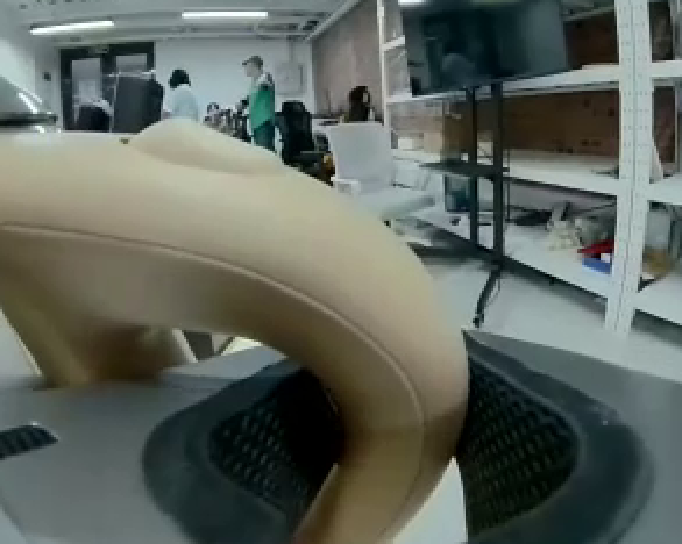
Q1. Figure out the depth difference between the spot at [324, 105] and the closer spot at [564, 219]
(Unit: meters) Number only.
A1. 3.78

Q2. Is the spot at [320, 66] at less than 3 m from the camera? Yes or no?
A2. no

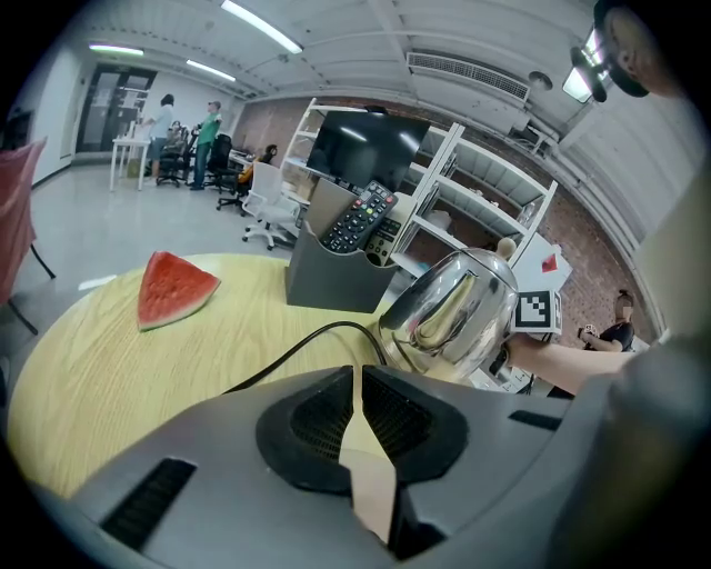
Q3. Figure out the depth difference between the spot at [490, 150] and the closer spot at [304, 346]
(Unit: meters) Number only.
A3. 1.22

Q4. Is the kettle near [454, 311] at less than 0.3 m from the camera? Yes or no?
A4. yes

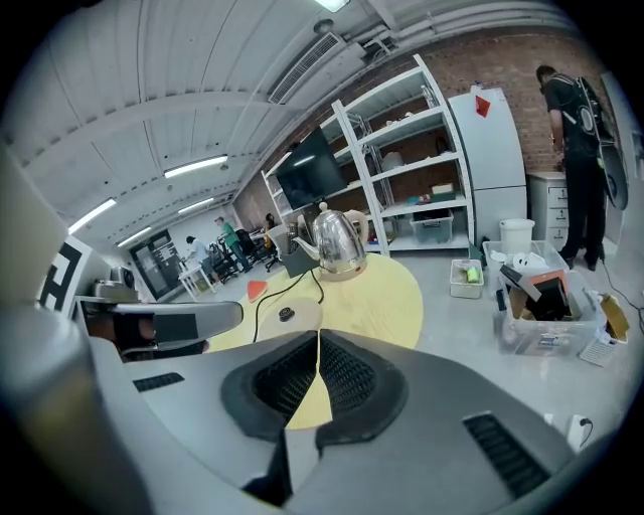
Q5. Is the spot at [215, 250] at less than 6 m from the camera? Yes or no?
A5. yes

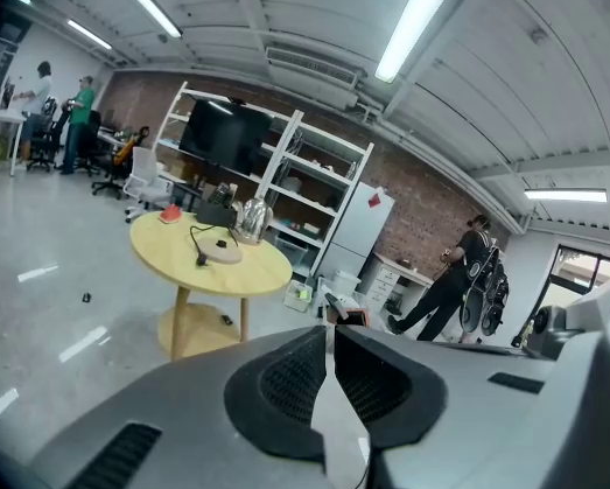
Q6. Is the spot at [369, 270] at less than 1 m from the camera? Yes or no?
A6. no

